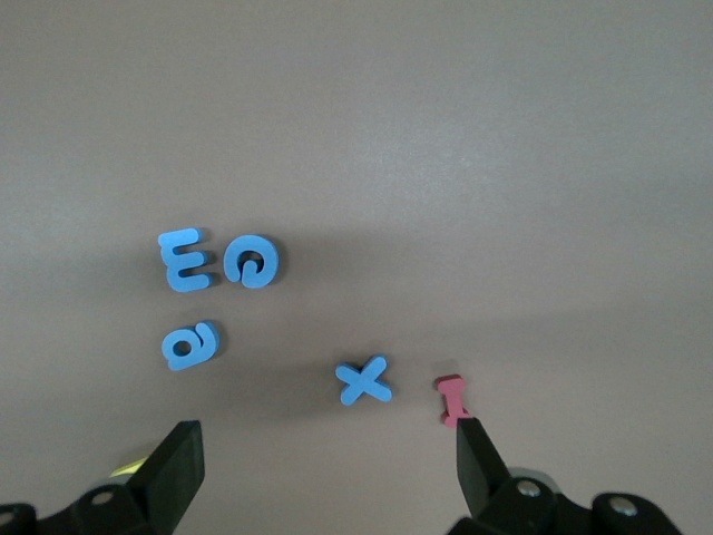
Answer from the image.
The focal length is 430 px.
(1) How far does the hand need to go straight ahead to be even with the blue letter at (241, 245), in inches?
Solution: Approximately 3.8 inches
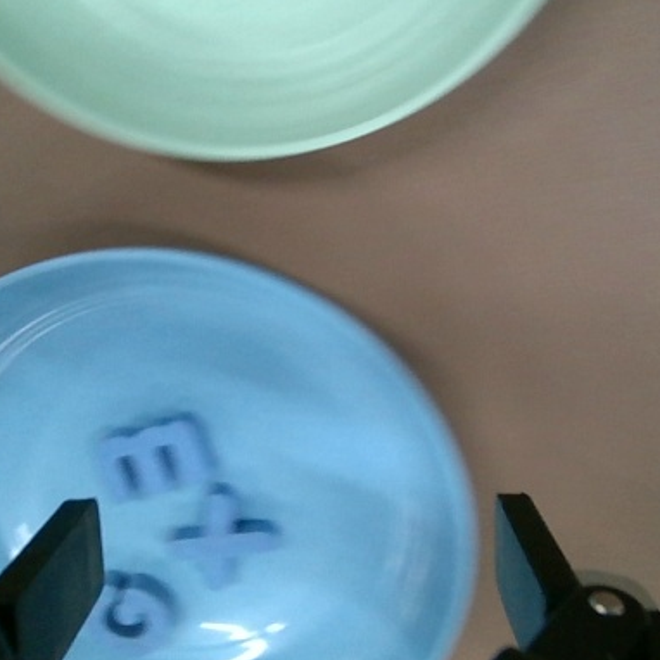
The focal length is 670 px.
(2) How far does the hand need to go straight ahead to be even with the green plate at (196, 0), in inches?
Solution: Approximately 1.9 inches
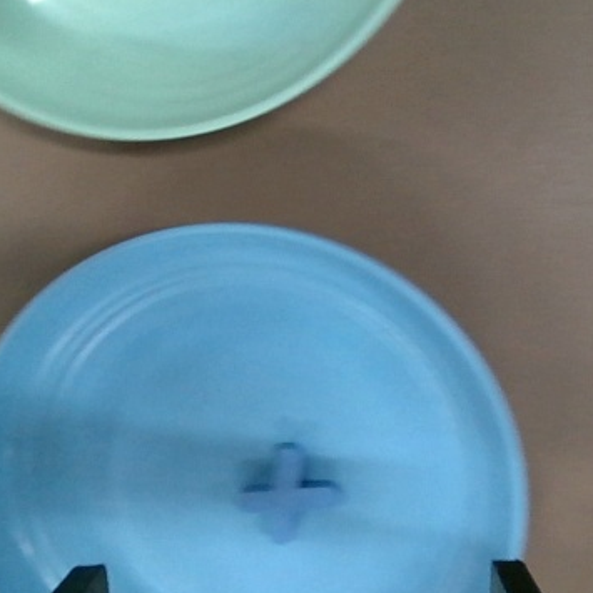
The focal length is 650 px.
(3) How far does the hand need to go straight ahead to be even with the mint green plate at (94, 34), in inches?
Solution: Approximately 3.3 inches
